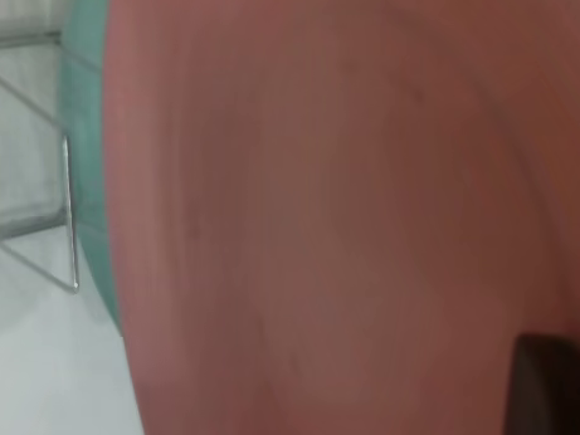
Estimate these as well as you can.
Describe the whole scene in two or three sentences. A smooth, blurry reddish-brown surface fills most of the view, with a teal curved edge showing behind it on the left. Thin metal wires stand at the far left against a pale background. A dark, out-of-focus object pokes in at the lower right corner.
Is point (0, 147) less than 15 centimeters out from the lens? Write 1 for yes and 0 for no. 0
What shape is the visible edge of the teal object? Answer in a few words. A curved arc
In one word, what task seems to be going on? Dishwashing
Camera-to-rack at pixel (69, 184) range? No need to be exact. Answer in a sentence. Along the camera's viewing axis, the rack at pixel (69, 184) is 36 centimeters out.
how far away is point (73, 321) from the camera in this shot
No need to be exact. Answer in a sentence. From where the picture was taken, point (73, 321) is about 39 centimeters away.
